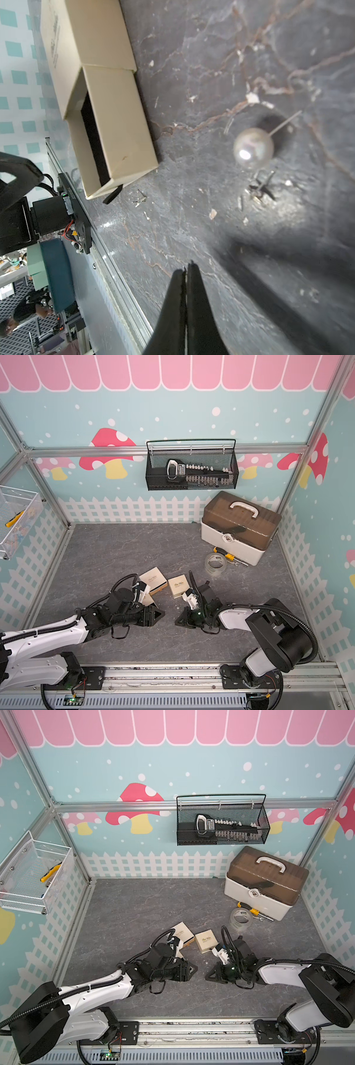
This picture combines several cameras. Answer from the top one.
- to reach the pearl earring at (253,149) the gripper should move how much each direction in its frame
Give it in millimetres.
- right by 23mm, up by 64mm, forward by 0mm
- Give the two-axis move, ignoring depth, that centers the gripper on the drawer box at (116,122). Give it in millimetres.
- left by 40mm, up by 60mm
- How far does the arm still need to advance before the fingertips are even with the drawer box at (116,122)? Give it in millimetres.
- 54mm
